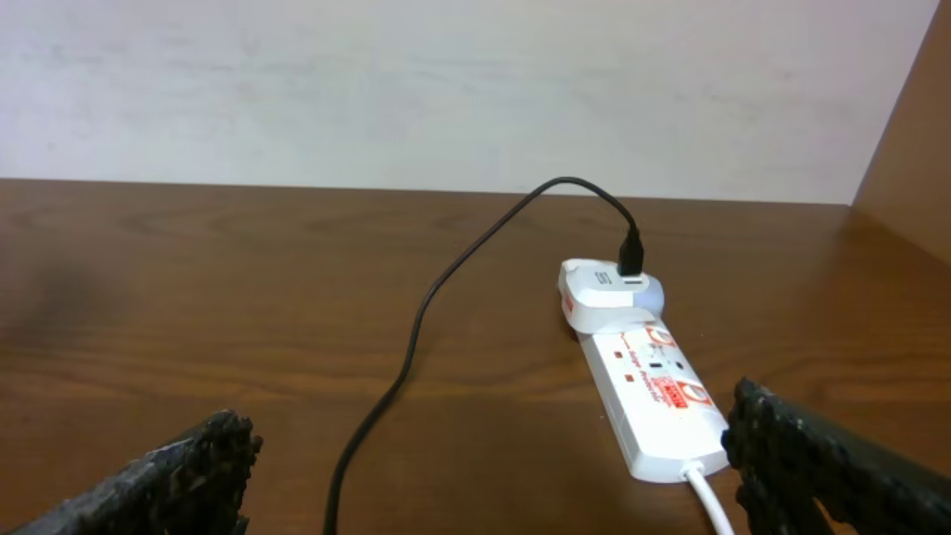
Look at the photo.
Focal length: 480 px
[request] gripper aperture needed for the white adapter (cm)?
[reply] 6.3
